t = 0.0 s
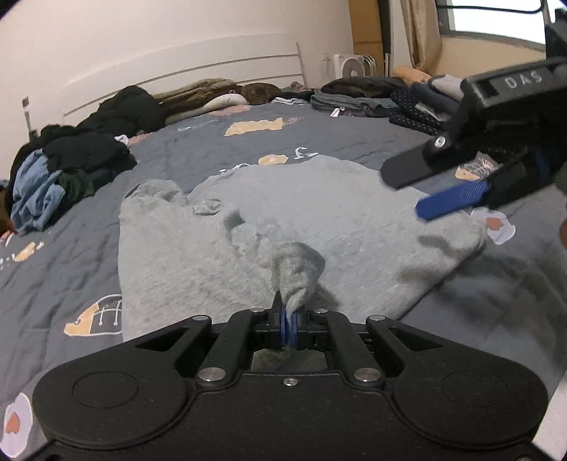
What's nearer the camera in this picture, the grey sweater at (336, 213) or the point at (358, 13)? That would be the grey sweater at (336, 213).
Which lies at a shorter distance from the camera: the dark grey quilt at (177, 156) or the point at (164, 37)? Pretty sure it's the dark grey quilt at (177, 156).
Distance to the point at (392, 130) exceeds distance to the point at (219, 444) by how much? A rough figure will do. It's 21 inches deeper.
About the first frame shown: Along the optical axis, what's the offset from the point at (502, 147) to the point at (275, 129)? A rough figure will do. Around 25 inches deeper.
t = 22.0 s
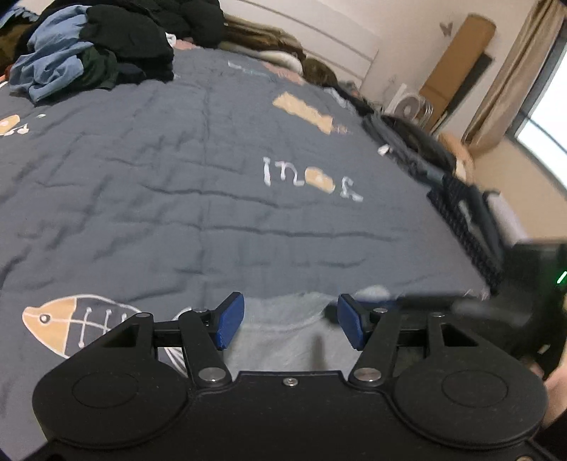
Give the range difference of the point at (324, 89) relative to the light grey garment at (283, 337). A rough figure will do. Something like 37 inches.
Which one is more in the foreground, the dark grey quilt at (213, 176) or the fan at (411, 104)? That would be the dark grey quilt.
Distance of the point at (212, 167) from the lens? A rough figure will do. Maybe 12 inches.
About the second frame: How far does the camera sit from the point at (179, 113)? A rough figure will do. Close to 15 inches.
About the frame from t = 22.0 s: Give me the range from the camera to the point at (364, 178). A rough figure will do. It's about 20 inches away.
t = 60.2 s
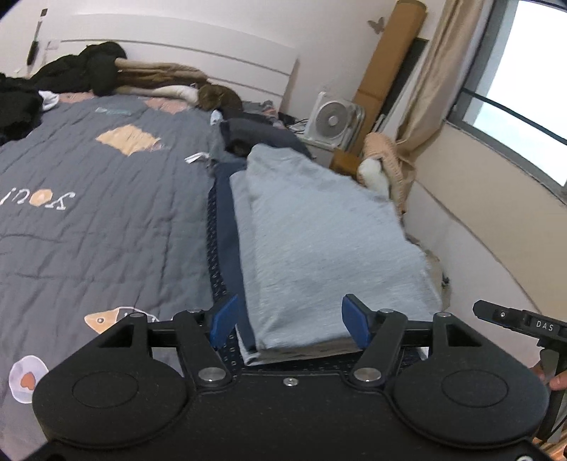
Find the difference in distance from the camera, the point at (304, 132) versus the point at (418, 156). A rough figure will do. Just about 11 inches.
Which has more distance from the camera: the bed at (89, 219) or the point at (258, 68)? The point at (258, 68) is further away.
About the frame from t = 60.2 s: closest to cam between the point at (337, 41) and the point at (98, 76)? Should be the point at (98, 76).
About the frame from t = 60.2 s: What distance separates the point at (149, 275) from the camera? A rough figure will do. Approximately 13 inches.
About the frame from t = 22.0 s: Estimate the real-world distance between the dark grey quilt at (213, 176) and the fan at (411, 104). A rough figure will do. Best guess: 66 inches.
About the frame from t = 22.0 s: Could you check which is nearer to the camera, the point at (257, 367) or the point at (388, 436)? The point at (388, 436).
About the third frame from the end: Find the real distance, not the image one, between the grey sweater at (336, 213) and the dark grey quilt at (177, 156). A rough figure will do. I get 20 inches.
